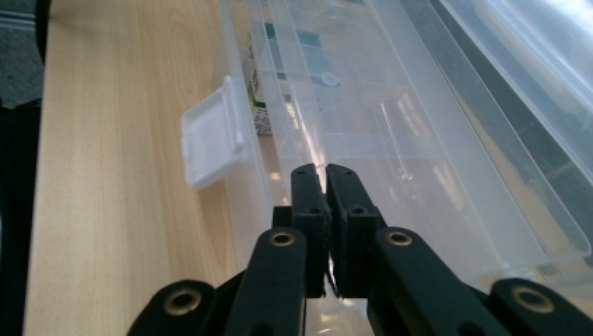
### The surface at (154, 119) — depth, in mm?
294 mm

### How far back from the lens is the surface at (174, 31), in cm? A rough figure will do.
37 cm

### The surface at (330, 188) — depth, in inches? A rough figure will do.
4 in

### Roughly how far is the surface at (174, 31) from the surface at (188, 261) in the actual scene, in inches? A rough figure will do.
11 in

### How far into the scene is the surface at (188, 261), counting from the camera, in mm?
235 mm

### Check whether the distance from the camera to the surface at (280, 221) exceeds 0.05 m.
Yes

